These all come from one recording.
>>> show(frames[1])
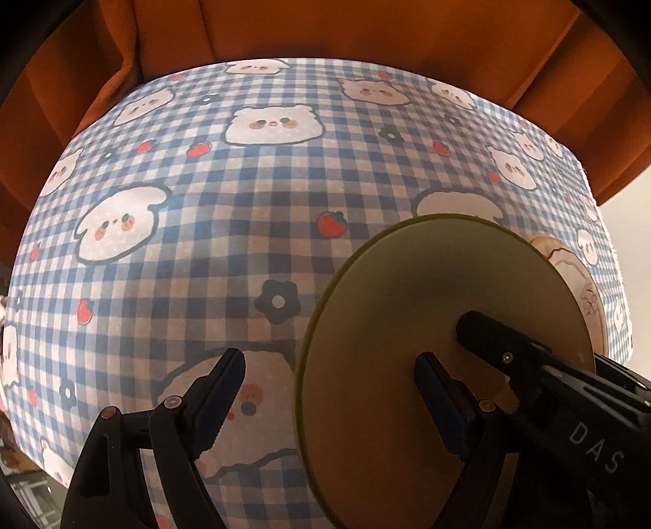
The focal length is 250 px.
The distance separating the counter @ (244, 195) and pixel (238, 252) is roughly 5.2 centimetres.
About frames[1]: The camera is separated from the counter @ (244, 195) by 18.5 centimetres.
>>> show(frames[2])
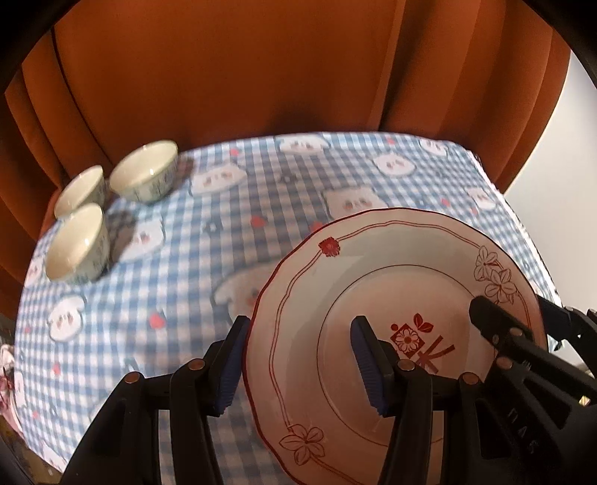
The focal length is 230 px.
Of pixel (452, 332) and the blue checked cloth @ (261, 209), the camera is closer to pixel (452, 332).
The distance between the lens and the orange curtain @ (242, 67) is 28.1 centimetres.
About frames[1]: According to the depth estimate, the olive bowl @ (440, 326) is 10.7 centimetres from the camera.
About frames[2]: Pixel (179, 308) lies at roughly 23.7 centimetres from the camera.
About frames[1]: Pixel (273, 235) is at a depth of 17.7 centimetres.
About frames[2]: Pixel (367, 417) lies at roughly 10.3 centimetres from the camera.
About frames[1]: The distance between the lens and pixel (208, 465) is 12.1 centimetres.
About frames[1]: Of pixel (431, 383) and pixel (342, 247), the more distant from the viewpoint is pixel (342, 247).
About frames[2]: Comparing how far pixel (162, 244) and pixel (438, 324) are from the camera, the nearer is pixel (438, 324).
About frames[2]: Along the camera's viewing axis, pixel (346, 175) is 37.6 centimetres out.
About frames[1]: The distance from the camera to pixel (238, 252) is 16.9 centimetres.
